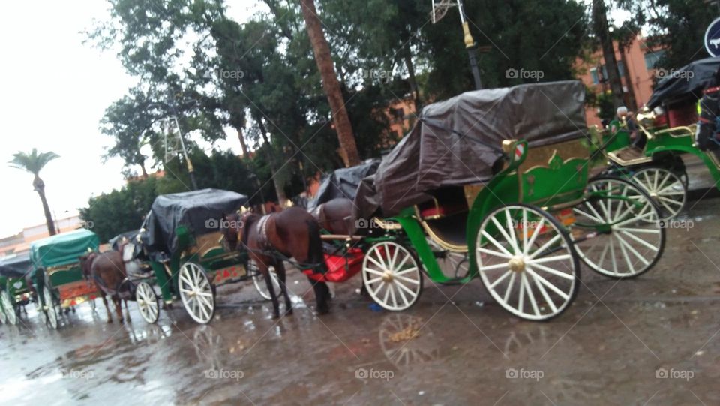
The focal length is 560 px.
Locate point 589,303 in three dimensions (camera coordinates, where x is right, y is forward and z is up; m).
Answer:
(2.32, 5.62, -1.02)

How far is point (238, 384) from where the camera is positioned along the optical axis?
5789 millimetres

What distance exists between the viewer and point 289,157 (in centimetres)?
2827

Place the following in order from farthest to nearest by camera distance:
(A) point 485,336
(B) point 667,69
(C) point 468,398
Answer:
(B) point 667,69 → (A) point 485,336 → (C) point 468,398

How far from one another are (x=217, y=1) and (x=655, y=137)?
72.9 feet

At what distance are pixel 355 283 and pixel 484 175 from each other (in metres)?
4.91

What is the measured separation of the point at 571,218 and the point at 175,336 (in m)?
6.38

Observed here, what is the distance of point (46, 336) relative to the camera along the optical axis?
12.8m

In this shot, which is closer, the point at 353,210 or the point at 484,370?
the point at 484,370

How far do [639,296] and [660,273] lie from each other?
2.75ft

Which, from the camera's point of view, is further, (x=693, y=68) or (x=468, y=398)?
(x=693, y=68)

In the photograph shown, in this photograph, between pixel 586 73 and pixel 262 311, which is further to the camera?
pixel 586 73

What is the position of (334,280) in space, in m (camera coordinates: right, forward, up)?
(-0.34, 7.63, -1.06)

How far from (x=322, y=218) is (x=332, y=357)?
2733 millimetres

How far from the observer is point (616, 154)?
9078 millimetres

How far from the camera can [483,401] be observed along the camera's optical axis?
4.09m

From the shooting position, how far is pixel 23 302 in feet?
53.4

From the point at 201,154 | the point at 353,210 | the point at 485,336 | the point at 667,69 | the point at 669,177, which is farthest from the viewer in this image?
the point at 201,154

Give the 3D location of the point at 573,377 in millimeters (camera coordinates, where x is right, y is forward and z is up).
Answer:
(1582, 4125, -1295)

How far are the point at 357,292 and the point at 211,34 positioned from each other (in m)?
21.0

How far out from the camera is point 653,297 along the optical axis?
17.7 ft

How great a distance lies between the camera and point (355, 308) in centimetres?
794

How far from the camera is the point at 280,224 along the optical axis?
26.1 ft
